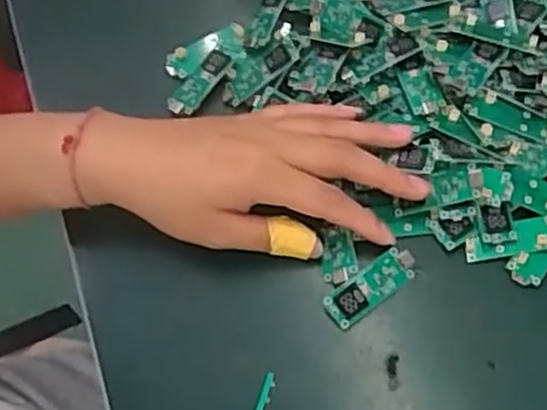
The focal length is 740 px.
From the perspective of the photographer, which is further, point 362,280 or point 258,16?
point 258,16

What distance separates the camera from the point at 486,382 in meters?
0.355

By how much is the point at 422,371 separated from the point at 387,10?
8.24 inches

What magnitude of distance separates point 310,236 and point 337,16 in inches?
5.66

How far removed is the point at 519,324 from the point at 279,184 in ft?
0.463

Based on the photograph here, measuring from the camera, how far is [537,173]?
38.7cm

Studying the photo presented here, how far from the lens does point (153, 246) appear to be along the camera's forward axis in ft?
1.330

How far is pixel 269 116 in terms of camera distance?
1.299 ft

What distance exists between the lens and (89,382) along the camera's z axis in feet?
1.759

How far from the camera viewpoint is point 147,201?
1.233ft

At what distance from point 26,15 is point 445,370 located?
0.368 m

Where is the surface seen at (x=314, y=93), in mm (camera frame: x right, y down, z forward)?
(23, -61, 410)

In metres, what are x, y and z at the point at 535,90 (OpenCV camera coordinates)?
(0.143, -0.063, 0.393)

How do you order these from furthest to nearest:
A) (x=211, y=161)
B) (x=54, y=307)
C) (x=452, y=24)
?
(x=54, y=307), (x=452, y=24), (x=211, y=161)

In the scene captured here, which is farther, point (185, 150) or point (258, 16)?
point (258, 16)

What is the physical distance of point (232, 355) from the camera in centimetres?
37.4

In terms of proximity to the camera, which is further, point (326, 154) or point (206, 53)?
point (206, 53)

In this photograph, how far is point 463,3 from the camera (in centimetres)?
44.1

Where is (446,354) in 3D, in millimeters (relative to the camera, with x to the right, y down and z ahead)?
(87, 75, 363)

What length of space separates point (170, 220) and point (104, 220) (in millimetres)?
47

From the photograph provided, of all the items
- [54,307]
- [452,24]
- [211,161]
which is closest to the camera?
[211,161]

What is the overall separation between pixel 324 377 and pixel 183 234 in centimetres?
10.2

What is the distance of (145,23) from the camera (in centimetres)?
51.1
